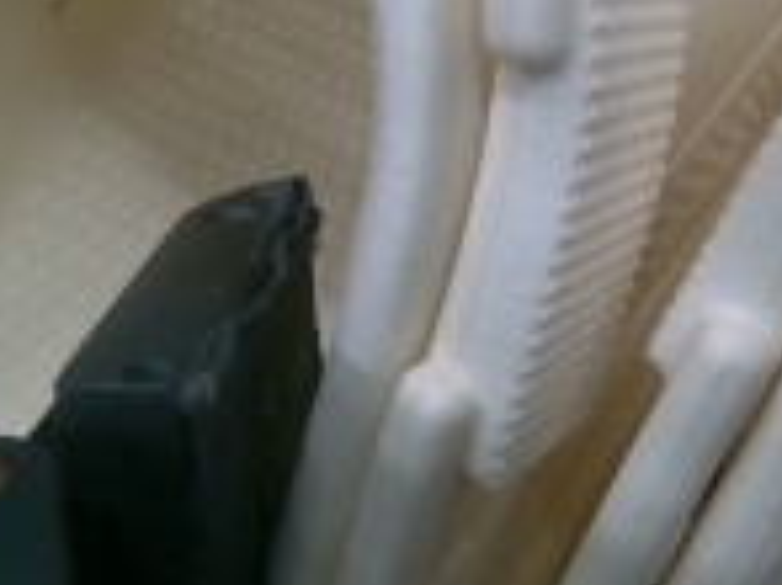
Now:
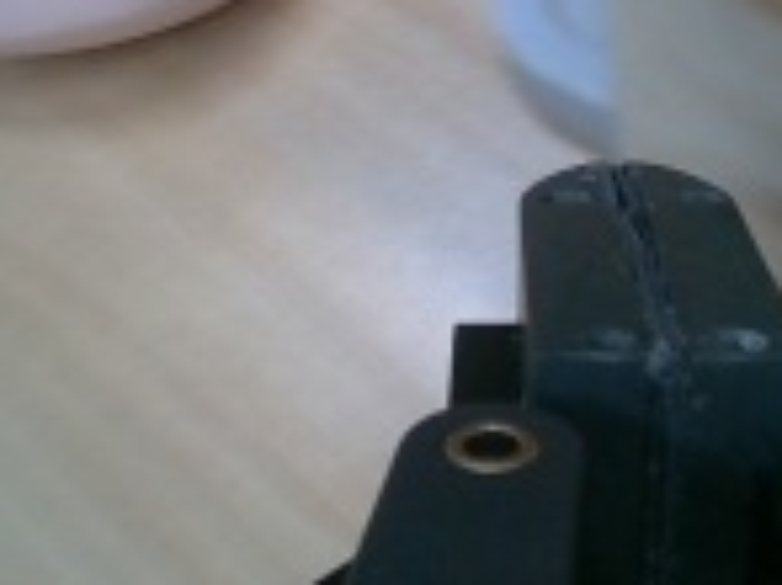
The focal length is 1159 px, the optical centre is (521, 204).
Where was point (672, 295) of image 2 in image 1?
on the gripper
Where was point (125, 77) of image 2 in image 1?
out of view
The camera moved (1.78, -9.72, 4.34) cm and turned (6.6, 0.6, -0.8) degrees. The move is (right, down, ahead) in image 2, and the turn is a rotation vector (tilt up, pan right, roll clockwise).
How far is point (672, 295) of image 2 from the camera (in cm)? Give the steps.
Match in image 1: it moves with the camera, so can't triangulate
Estimated depth ≈ 8.6 cm
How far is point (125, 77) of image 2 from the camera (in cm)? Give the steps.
Match in image 1: out of view, so can't triangulate
Estimated depth ≈ 21.2 cm
